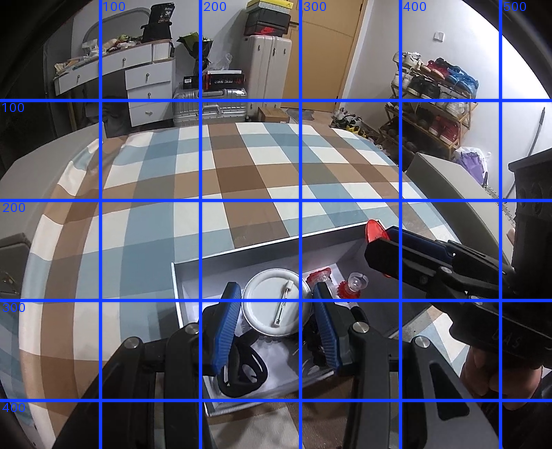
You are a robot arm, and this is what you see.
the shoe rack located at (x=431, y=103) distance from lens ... 91.1 centimetres.
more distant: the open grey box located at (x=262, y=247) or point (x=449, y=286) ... The open grey box located at (x=262, y=247).
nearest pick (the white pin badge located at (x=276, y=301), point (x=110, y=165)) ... The white pin badge located at (x=276, y=301).
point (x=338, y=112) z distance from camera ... 190.5 centimetres.
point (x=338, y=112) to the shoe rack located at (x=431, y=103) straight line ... 114.5 centimetres.
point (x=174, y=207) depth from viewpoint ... 24.3 centimetres.
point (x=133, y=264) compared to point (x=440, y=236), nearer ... Point (x=133, y=264).
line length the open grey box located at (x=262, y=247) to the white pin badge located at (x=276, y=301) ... 4.3 centimetres.
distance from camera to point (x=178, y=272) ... 13.2 centimetres.
